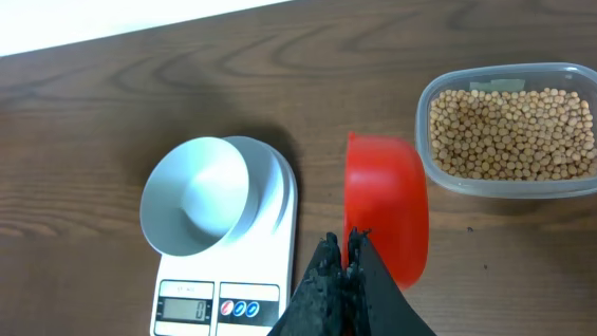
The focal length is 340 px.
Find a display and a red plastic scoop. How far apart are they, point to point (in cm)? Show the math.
Display: pixel (182, 309), depth ≈ 35.5 cm
Red plastic scoop: pixel (386, 193), depth ≈ 11.1 cm
Difference across the image ≈ 23.5 cm
Depth difference = 35.5 - 11.1 = 24.4 cm
Straight-line distance = sqrt(difference across the image^2 + depth difference^2) = sqrt(23.5^2 + 24.4^2) = 33.9 cm
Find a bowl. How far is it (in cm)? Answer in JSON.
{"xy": [566, 76], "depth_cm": 30.1}
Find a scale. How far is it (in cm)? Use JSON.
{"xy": [224, 284], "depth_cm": 35.1}
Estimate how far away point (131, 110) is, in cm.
52.0
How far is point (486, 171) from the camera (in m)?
0.298
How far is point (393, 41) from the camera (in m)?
0.445
